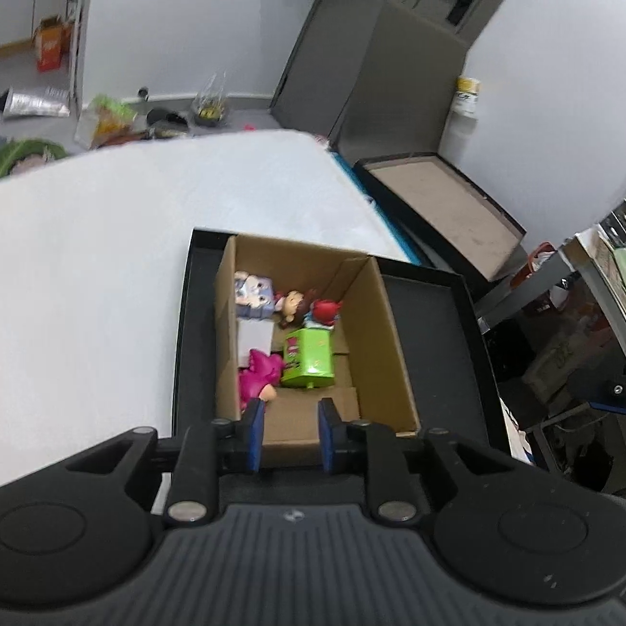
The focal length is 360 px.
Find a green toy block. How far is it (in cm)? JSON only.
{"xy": [308, 346], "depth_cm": 35.2}
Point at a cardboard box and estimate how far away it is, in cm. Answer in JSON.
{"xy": [372, 387], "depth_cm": 35.7}
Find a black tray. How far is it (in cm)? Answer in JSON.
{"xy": [444, 350], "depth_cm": 48.0}
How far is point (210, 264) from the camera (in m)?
0.436
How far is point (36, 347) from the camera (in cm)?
30.9
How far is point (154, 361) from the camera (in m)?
0.350
